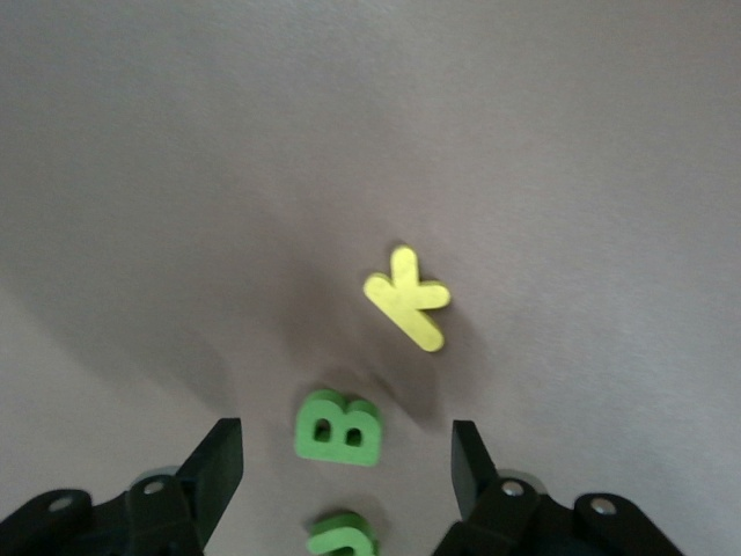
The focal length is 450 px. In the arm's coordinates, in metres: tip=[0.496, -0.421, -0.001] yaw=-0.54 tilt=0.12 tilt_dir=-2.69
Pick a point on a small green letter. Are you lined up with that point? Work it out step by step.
Small green letter: at (338, 431)
Going straight down, the gripper lands at: (346, 452)
Error right in the image ≈ -0.002 m
Error up in the image ≈ 0.008 m
Image right, in the arm's axes = (cos(yaw), sin(yaw)) = (cos(-0.54), sin(-0.54)) = (0.858, -0.514)
Image up, in the arm's axes = (-sin(yaw), cos(yaw)) = (0.514, 0.858)
Move = error right × image right + error up × image up = -0.002 × (0.858, -0.514) + 0.008 × (0.514, 0.858) = (0.002, 0.008) m
Target = tip + move = (0.496, -0.421) + (0.002, 0.008) = (0.498, -0.413) m
Length of the move = √(0.002² + 0.008²) = 0.008 m
Lined up (within 0.02 m)? 0.008 < 0.02, so yes
